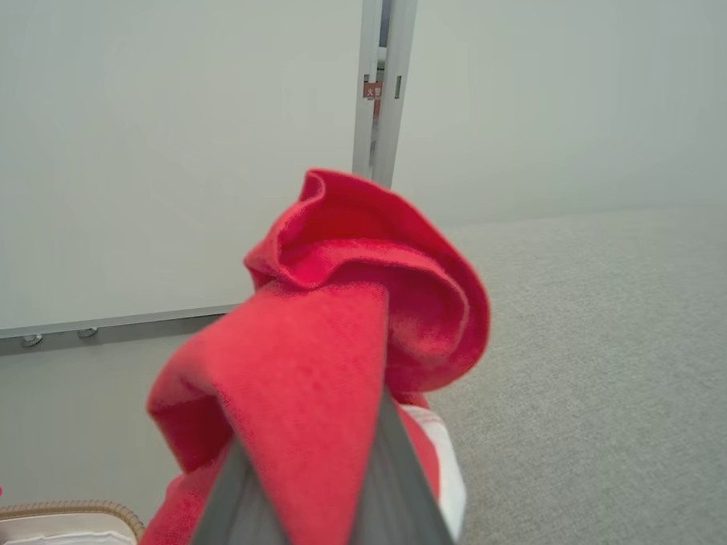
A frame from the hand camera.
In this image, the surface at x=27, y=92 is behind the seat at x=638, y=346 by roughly 0.150 metres.
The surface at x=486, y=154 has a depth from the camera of 0.772 metres.
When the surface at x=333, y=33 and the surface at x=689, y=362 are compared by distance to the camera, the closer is the surface at x=689, y=362.
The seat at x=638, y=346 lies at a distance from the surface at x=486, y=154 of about 0.526 metres.
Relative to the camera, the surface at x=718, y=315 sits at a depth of 0.363 metres.
